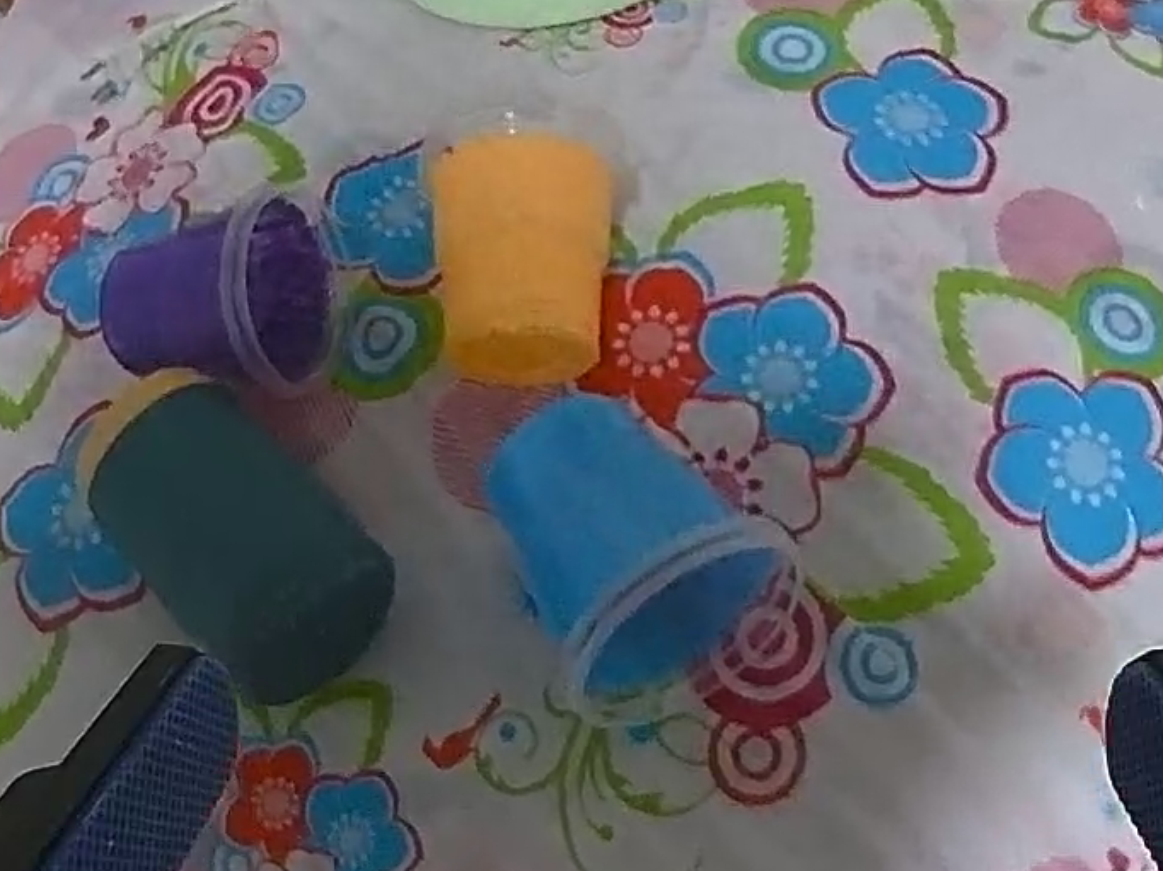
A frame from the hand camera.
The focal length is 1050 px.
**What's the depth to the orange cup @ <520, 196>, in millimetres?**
Somewhere near 349 mm.

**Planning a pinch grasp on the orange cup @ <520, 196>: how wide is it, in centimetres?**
Something like 5.9 cm.

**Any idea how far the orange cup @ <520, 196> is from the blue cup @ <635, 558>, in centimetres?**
13.9 cm

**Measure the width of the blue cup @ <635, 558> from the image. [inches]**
Around 2.4 in across.

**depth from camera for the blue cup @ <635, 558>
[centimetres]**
Approximately 26.9 cm.

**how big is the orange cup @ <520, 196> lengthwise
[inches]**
I'd guess 3.7 in.

